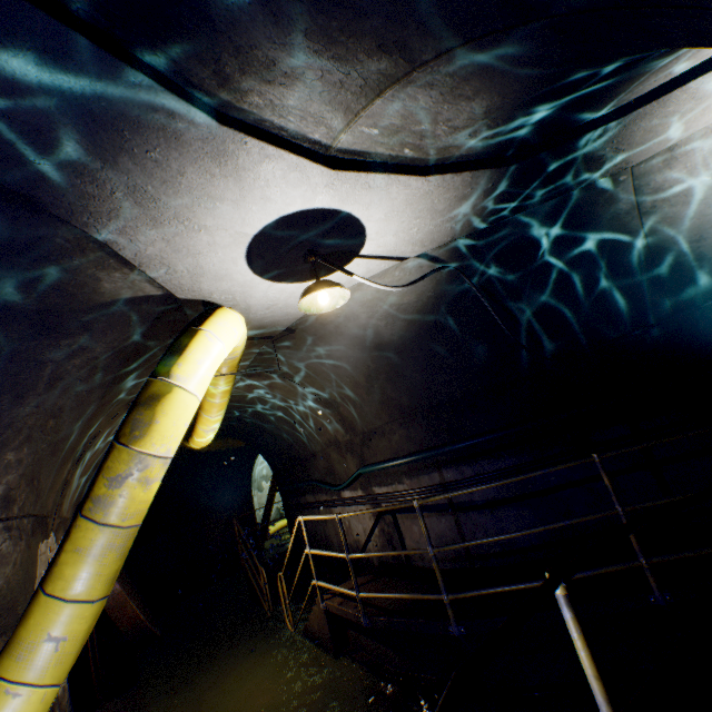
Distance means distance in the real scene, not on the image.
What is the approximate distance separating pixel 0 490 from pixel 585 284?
21.2 feet

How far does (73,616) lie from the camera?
226cm

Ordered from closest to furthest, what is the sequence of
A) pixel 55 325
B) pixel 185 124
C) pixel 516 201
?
pixel 185 124 < pixel 55 325 < pixel 516 201

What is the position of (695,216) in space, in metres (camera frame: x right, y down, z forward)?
(3.82, -1.57, 4.00)

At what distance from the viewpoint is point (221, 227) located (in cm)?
266

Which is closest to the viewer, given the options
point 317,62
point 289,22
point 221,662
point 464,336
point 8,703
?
point 289,22

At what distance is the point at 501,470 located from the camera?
4.85 meters

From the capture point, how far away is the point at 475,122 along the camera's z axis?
2346 mm

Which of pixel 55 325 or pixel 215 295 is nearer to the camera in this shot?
pixel 55 325

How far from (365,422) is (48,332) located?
4471 millimetres

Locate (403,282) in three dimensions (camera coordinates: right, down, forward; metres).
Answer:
(0.59, -0.92, 4.41)

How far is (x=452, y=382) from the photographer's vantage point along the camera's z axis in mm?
5141

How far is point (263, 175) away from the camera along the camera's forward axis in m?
2.32

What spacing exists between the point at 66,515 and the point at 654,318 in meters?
8.31

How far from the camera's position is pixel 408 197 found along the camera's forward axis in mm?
2955

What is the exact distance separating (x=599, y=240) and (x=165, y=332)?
5.18 metres

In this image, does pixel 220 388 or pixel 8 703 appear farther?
pixel 220 388

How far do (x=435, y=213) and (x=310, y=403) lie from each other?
4641 millimetres

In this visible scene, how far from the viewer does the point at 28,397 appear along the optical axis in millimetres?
2994

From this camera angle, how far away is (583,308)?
15.3ft

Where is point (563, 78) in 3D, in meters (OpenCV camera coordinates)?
(1.10, -1.47, 1.89)

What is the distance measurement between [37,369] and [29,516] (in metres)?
1.54
